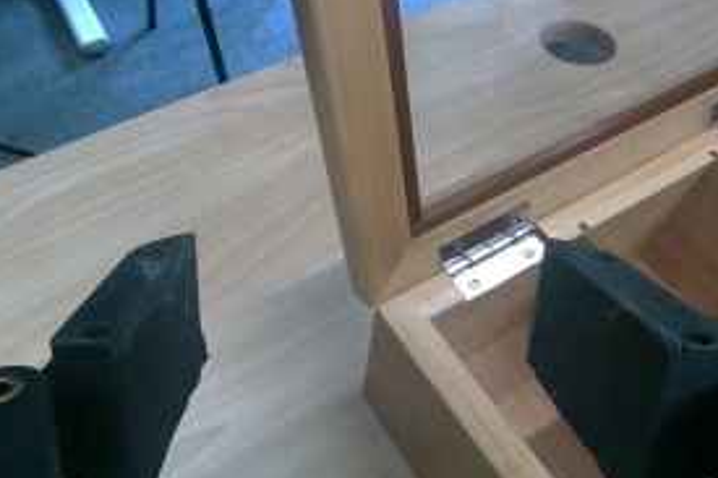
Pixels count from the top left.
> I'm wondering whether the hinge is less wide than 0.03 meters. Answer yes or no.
Yes.
